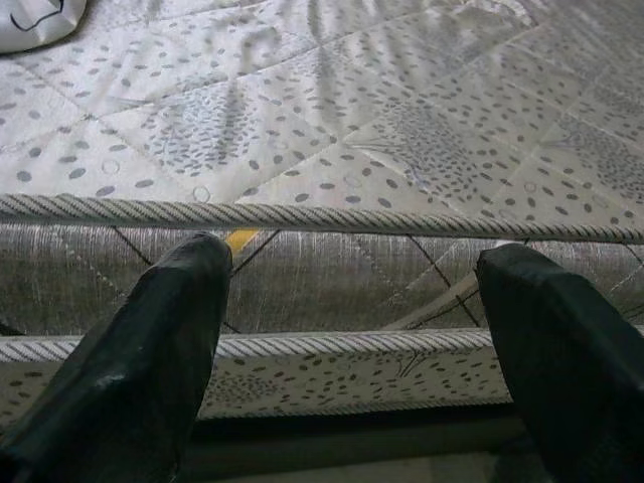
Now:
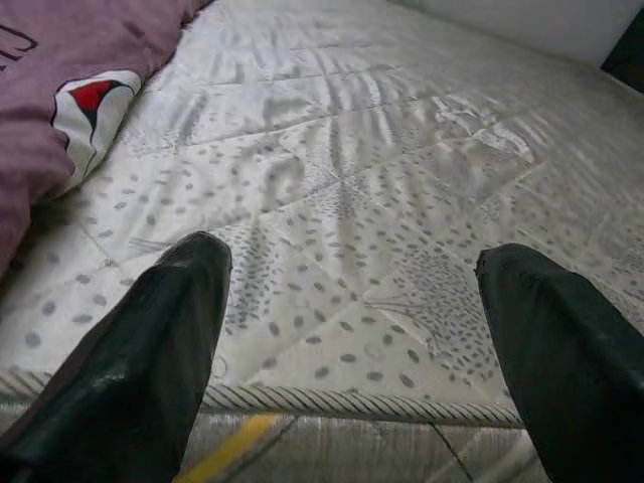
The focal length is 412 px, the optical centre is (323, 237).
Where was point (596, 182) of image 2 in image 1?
[598, 40]
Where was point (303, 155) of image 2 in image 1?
[280, 26]
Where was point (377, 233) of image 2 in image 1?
[358, 89]
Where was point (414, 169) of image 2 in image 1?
[397, 33]
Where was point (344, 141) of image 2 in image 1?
[323, 11]
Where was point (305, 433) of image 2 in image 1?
[286, 244]
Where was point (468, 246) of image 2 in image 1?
[452, 97]
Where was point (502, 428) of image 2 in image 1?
[478, 238]
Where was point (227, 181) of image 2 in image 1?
[202, 49]
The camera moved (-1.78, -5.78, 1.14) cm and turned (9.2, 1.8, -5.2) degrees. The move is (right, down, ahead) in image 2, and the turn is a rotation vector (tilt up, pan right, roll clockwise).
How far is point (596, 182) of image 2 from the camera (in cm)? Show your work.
Match in image 1: (598, 40)
Lens distortion: small
Without the rotation = (598, 40) rotated by (-9.2, -1.8, 5.2) degrees = (578, 142)
Parallax in y = 142 - 182 = -40 px
Pixels from centre = 142 - 237 = -95 px
Depth = (focal length × move down - pixels from centre × move ahead) / parallax = (412 × (-5.78) - (-95) × 1.14) / (-40) = (-2381.36 - (-108.3)) / (-40) = -2273.06 / (-40) = 56.8 cm
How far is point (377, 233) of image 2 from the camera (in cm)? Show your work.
Match in image 1: (358, 89)
Lens distortion: small
Without the rotation = (358, 89) rotated by (-9.2, -1.8, 5.2) degrees = (354, 163)
Parallax in y = 163 - 233 = -70 px
Pixels from centre = 163 - 237 = -74 px
Depth = (focal length × move down - pixels from centre × move ahead) / parallax = (412 × (-5.78) - (-74) × 1.14) / (-70) = (-2381.36 - (-84.36)) / (-70) = -2297 / (-70) = 32.8 cm
